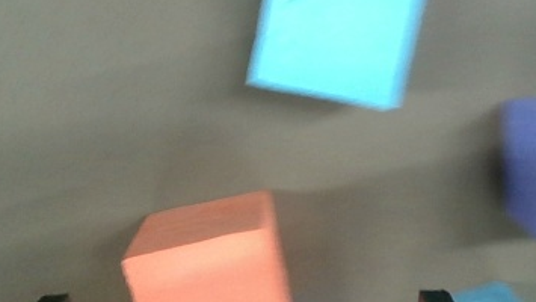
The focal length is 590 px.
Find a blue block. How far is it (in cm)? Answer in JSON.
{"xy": [345, 0], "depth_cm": 23.2}
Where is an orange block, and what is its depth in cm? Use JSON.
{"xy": [203, 268], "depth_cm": 24.1}
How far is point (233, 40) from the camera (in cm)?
28.9
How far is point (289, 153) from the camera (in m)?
0.30
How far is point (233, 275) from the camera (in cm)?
24.2
